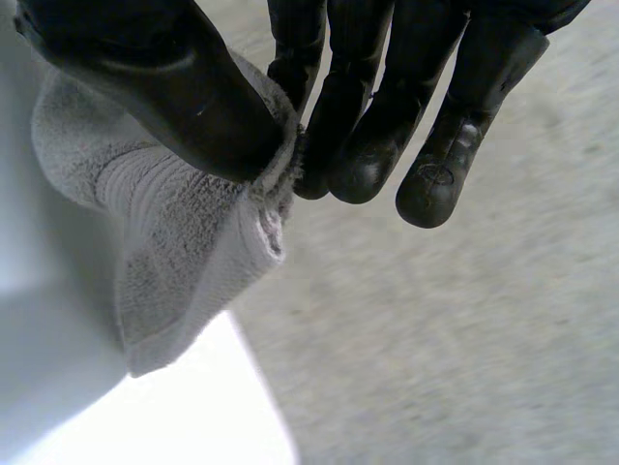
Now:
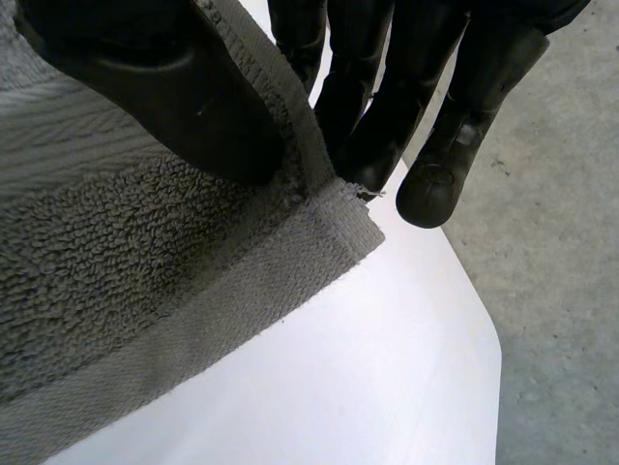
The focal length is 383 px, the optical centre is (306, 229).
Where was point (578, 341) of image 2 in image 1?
out of view
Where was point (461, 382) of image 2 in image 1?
out of view
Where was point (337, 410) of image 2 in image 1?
out of view
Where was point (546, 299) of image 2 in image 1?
[313, 435]
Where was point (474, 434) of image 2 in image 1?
out of view
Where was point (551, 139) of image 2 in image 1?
[311, 306]
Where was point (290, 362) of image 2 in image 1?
out of view
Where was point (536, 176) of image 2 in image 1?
[302, 333]
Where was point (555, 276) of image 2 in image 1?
[318, 415]
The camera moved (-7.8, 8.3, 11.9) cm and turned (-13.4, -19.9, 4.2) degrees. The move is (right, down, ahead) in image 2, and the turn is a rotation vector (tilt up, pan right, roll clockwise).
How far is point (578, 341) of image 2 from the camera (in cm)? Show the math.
Match in image 1: out of view, so can't triangulate
Estimated depth ≈ 51.8 cm
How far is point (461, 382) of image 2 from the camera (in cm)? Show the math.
Match in image 1: out of view, so can't triangulate
Estimated depth ≈ 39.0 cm
